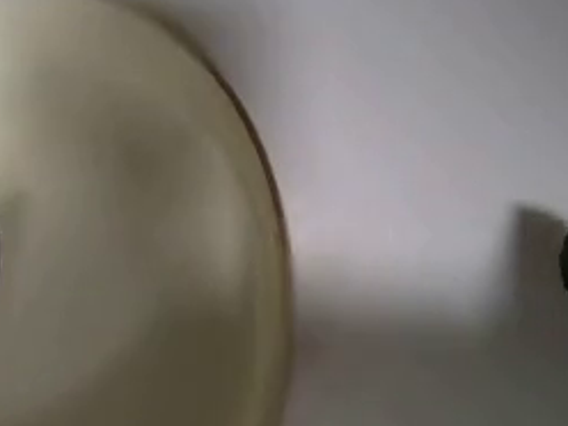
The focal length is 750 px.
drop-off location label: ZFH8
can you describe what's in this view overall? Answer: it's a blurry close-up of a round, cream-coloured dish or bowl that fills the left side and is partly cut off. the surface next to it is plain and pale grey, with soft shadows toward the bottom and right. a bit of something black pokes in at the right edge.
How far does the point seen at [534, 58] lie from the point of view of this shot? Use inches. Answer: 5.9
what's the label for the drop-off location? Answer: it's ZFH8
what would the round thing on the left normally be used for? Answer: it looks like a dish or bowl, which is normally used for holding or serving food.
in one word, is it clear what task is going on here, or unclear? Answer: unclear
